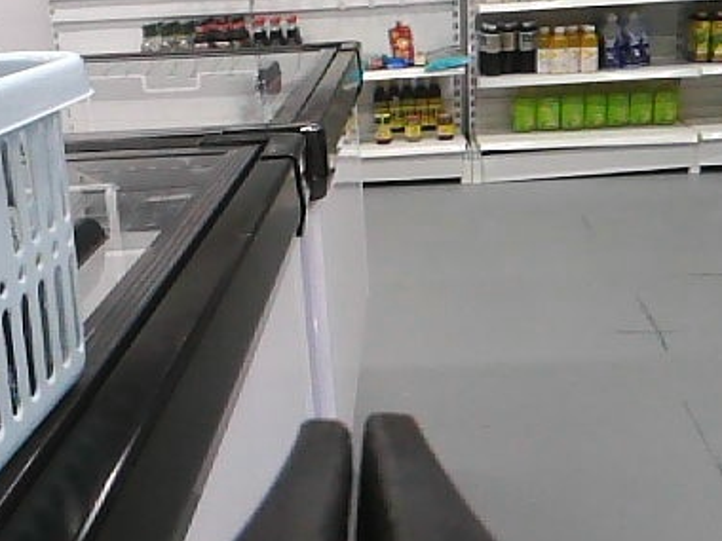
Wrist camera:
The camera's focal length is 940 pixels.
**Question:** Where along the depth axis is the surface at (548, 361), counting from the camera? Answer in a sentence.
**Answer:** The depth of the surface at (548, 361) is 235.6 cm.

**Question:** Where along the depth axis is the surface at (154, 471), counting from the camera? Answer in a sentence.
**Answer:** The depth of the surface at (154, 471) is 41.6 cm.

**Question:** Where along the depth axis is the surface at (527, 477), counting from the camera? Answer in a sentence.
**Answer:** The depth of the surface at (527, 477) is 187.7 cm.

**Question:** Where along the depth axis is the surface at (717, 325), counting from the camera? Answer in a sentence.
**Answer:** The depth of the surface at (717, 325) is 249.6 cm.

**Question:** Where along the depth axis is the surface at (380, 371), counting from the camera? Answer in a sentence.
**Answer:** The depth of the surface at (380, 371) is 236.4 cm.

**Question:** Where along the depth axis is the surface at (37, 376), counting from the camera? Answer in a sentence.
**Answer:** The depth of the surface at (37, 376) is 40.1 cm.

